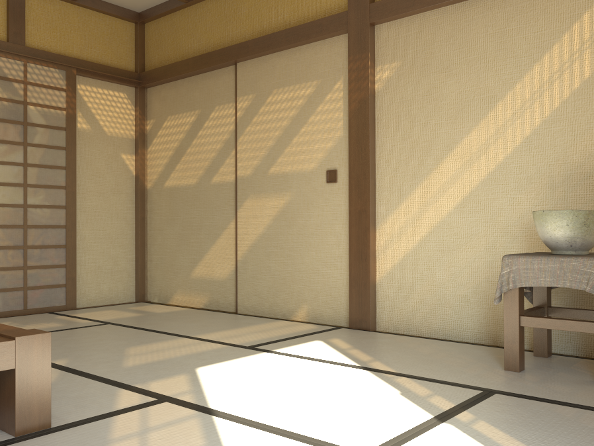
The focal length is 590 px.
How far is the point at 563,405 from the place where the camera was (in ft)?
7.82

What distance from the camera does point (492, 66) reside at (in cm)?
372

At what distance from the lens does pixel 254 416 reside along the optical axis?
89.3 inches

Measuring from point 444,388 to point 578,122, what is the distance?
179cm

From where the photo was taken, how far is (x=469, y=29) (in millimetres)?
3823

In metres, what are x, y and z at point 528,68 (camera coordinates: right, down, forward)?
(1.41, -0.94, 3.57)

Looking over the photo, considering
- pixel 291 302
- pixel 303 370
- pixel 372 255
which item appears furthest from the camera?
pixel 291 302

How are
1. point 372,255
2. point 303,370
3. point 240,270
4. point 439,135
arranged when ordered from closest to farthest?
point 303,370
point 439,135
point 372,255
point 240,270

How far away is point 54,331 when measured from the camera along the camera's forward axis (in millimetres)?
4228

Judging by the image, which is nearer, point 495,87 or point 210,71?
point 495,87

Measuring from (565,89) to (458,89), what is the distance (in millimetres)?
679

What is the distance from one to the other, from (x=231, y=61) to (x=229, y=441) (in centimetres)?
389

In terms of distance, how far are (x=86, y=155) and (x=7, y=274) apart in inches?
53.5

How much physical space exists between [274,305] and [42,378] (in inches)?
114

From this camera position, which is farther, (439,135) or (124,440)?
(439,135)

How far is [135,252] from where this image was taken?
20.0 ft

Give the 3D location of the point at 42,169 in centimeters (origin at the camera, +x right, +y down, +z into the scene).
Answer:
(-228, -48, 527)

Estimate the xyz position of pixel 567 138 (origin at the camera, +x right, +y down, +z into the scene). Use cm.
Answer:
(158, -49, 342)

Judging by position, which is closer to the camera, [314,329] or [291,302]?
[314,329]

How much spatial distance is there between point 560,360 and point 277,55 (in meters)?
3.20

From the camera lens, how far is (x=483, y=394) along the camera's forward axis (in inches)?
101

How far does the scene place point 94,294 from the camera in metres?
5.75

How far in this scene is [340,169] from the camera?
4.49 m
